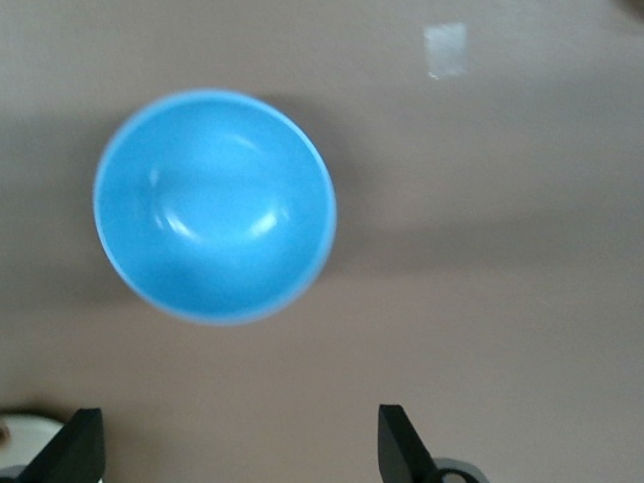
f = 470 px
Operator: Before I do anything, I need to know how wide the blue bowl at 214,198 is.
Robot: 13.5 cm
